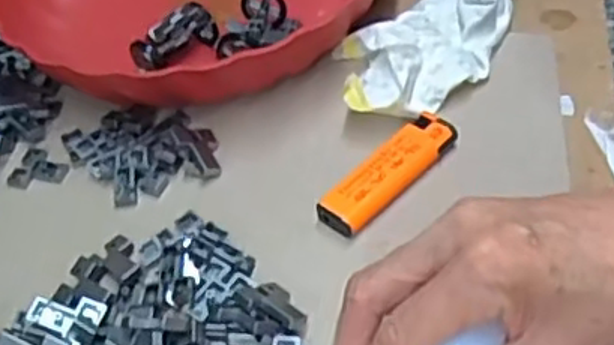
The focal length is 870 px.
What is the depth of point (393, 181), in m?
0.420
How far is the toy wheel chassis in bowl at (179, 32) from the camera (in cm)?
50.1
